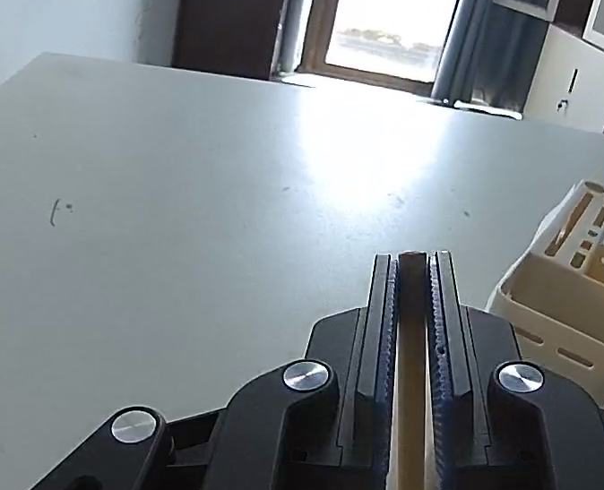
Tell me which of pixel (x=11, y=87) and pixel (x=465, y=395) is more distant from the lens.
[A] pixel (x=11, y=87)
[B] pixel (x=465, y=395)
A
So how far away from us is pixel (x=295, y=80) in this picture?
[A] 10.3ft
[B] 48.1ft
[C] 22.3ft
A
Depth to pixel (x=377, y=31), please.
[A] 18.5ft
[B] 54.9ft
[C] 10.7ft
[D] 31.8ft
C
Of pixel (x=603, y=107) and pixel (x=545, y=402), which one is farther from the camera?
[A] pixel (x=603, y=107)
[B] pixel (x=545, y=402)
A
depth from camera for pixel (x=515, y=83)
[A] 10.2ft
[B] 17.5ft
A
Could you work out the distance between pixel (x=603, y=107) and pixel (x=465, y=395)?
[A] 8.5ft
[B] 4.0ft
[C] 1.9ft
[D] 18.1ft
A
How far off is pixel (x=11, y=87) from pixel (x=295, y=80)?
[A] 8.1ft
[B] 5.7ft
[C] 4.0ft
A
